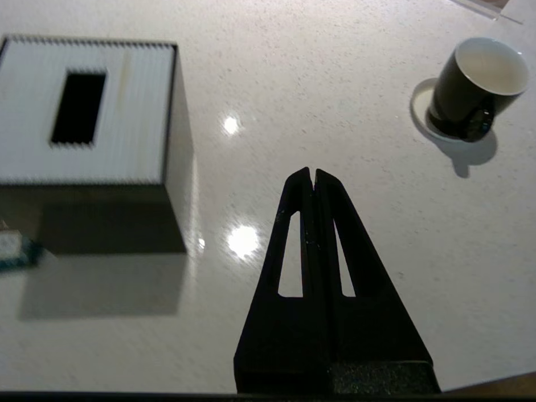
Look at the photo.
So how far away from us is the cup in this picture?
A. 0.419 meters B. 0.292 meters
A. 0.419 meters
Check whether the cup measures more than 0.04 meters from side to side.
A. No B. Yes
B. Yes
